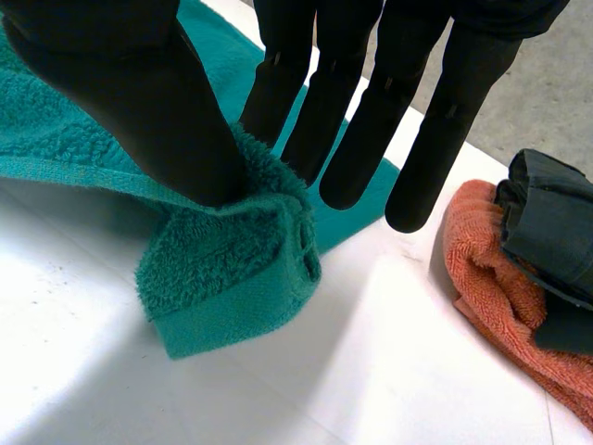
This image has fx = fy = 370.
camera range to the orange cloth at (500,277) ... 230 mm.
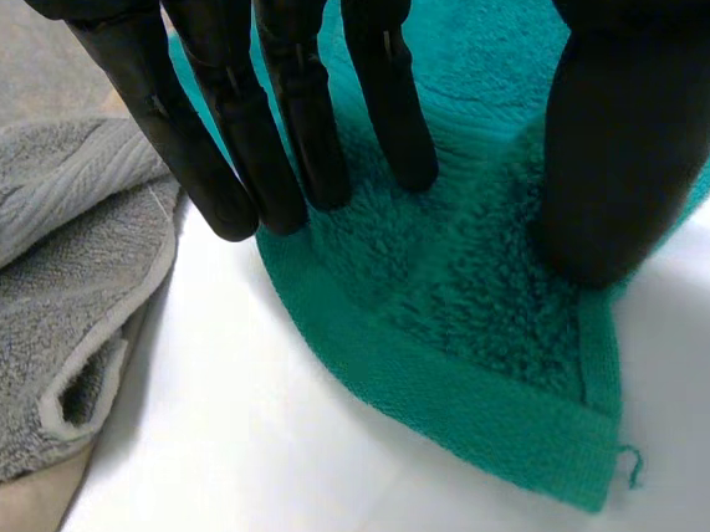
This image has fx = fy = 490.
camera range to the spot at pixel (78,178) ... 216 mm.
